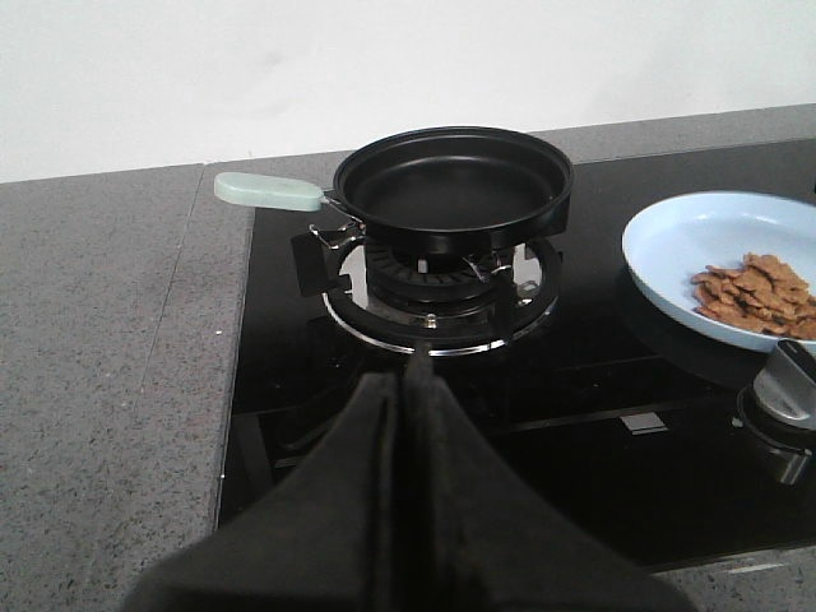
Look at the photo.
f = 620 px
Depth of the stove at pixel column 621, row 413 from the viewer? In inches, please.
14.4 in

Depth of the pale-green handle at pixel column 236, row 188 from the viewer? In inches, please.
14.3 in

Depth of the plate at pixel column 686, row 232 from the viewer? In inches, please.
19.8 in

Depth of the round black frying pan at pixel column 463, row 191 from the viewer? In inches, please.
18.6 in

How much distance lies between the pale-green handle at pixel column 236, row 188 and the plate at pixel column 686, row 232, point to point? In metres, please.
0.351 m

